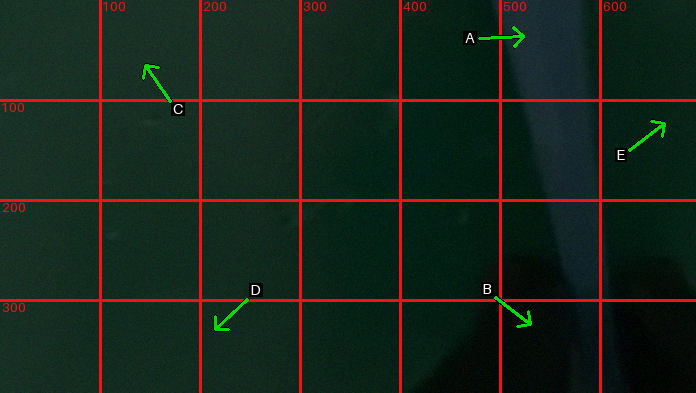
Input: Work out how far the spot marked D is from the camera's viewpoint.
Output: 3.7 inches
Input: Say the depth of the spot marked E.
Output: 3.3 inches
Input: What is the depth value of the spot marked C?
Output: 3.5 inches
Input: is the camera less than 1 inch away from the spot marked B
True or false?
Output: false
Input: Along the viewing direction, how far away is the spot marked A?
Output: 3.2 inches
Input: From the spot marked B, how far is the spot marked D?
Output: 1.4 inches
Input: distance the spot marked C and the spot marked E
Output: 2.2 inches
